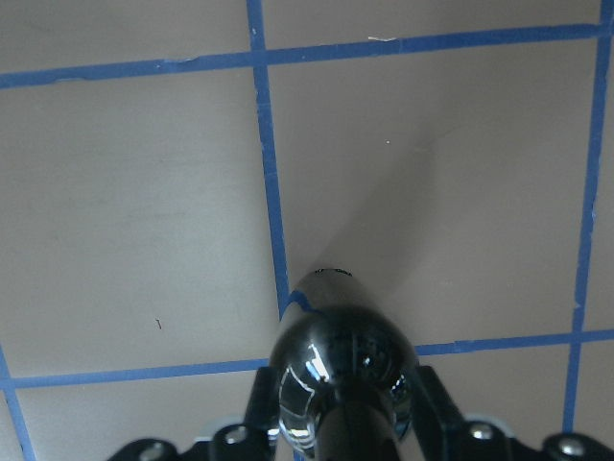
**Question:** In this picture, how far from the camera is the spot at pixel (440, 441)?
**Answer:** about 12.0 centimeters

**Question:** Judging from the image, how far is the spot at pixel (144, 311) from the spot at pixel (123, 235)?
**Answer:** about 6.5 centimeters

**Question:** Determine the distance from the spot at pixel (120, 164) to the spot at pixel (440, 441).
**Answer:** about 29.0 centimeters

**Question:** Please report the distance between the lens and the spot at pixel (123, 235).
**Answer:** about 34.1 centimeters

**Question:** Depth reading at the spot at pixel (519, 18)?
**Answer:** about 30.4 centimeters

**Question:** How far is the spot at pixel (441, 84) from where the picture was taken?
**Answer:** about 31.5 centimeters

**Question:** Camera-to-spot at pixel (144, 311) range?
**Answer:** about 35.8 centimeters

**Question:** Where along the depth axis is the spot at pixel (556, 155), counting from the camera?
**Answer:** about 32.9 centimeters

